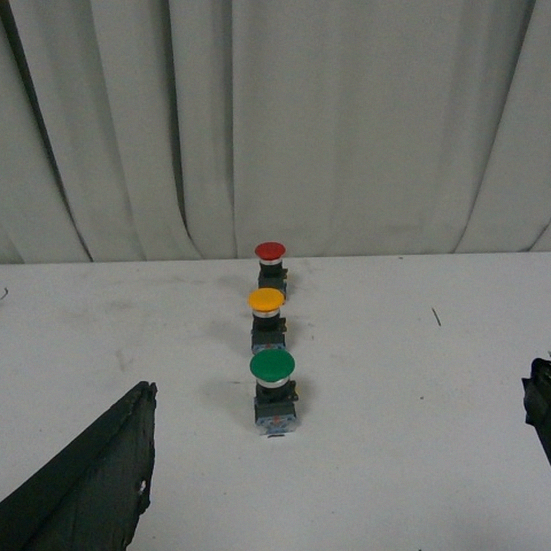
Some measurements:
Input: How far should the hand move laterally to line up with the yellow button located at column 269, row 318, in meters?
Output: 0.027 to the left
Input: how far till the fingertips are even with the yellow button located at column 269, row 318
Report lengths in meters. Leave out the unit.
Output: 0.314
